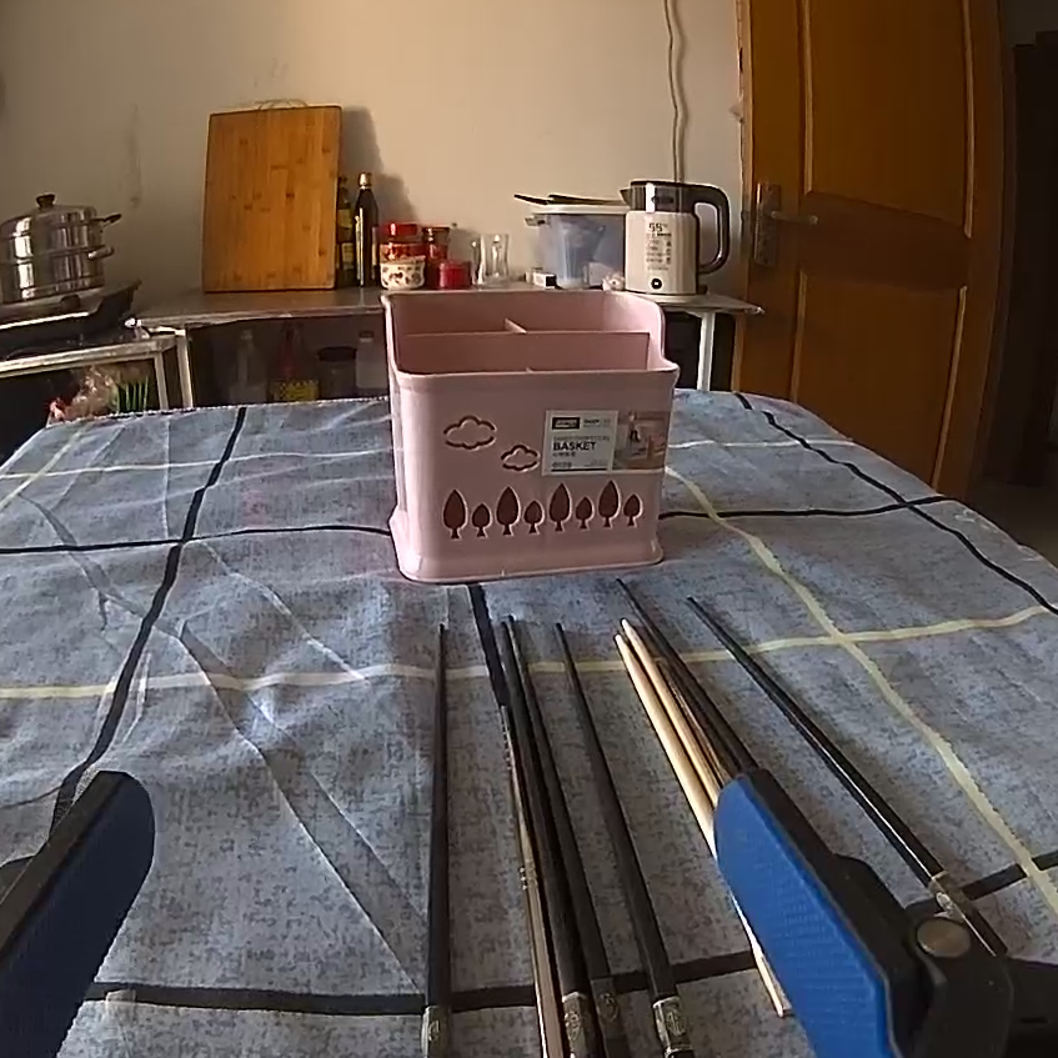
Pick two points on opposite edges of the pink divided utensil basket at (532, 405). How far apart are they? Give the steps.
Actual span ≈ 14.4 cm
Edges: (394, 437), (668, 431)
Span in the image = √((668 - 394)² + (437 - 431)²) = 274 px
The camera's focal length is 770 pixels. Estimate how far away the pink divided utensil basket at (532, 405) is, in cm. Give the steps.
Depth = focal length · actual span / span in the image = 770 · 14.4 / 274 = 40.5 cm
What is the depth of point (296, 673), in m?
0.323
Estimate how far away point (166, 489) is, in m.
0.529
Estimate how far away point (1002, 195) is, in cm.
137.0
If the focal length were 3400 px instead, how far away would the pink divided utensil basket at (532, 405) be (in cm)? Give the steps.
Depth = focal length · actual span / span in the image = 3400 · 14.4 / 274 = 178.7 cm
